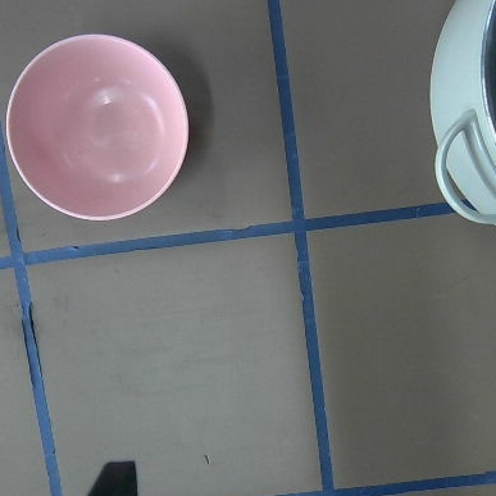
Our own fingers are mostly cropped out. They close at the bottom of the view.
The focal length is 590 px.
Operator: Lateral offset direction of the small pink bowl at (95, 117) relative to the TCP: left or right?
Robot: Confirmed: left.
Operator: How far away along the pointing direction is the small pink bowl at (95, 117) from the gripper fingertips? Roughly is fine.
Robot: The small pink bowl at (95, 117) is 34 centimetres ahead.
